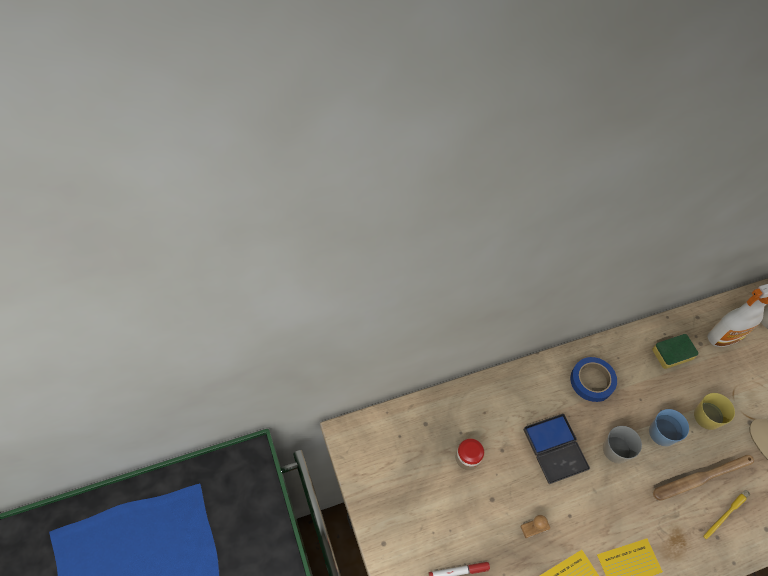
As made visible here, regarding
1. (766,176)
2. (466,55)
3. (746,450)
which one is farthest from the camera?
(746,450)

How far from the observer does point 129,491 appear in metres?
1.55

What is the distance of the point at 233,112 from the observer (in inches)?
31.18

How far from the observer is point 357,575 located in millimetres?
2382

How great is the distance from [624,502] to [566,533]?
6.40 inches

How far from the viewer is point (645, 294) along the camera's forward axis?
5.789ft

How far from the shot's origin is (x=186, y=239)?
95.4 cm

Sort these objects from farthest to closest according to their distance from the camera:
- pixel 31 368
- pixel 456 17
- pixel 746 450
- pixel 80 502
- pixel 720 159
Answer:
pixel 746 450
pixel 80 502
pixel 720 159
pixel 31 368
pixel 456 17

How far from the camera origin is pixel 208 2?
0.67m

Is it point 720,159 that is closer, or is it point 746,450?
point 720,159

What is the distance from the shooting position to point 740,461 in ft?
5.46

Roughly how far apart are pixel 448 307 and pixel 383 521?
539 mm

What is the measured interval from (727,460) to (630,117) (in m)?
1.03

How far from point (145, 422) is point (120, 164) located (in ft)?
2.42

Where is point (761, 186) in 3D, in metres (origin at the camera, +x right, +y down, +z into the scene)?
(0.782, -0.210, 1.456)

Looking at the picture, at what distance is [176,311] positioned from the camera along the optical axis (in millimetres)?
1094

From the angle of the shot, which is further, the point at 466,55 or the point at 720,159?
the point at 720,159

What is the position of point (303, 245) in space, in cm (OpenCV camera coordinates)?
(-12.2, -6.4, 106.2)

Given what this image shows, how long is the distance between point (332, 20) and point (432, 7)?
0.373ft

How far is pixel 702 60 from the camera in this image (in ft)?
3.33

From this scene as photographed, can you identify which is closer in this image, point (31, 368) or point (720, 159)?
point (31, 368)

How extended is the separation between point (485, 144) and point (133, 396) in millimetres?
775

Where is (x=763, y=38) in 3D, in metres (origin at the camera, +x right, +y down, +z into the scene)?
(0.552, -0.363, 1.022)
